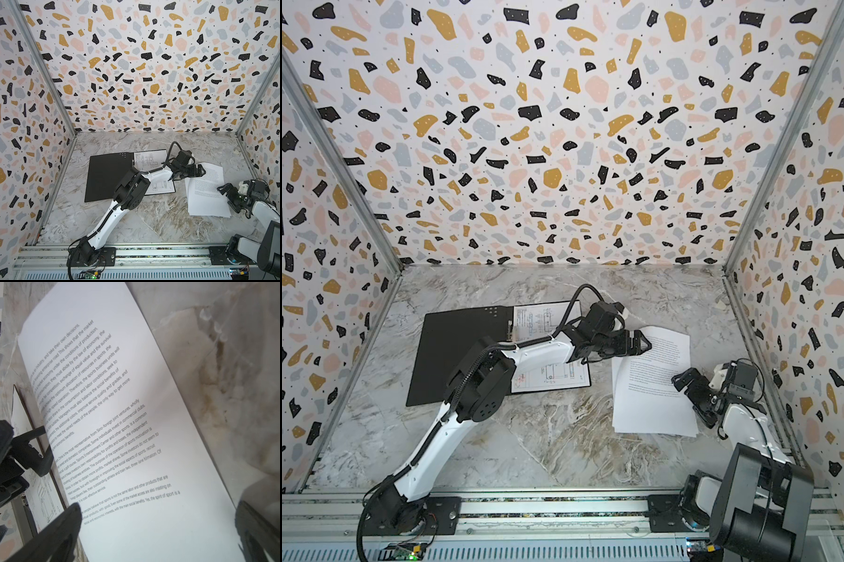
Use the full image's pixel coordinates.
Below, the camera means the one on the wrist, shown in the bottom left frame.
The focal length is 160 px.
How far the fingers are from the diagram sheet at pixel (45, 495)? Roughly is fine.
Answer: 34 cm, roughly.
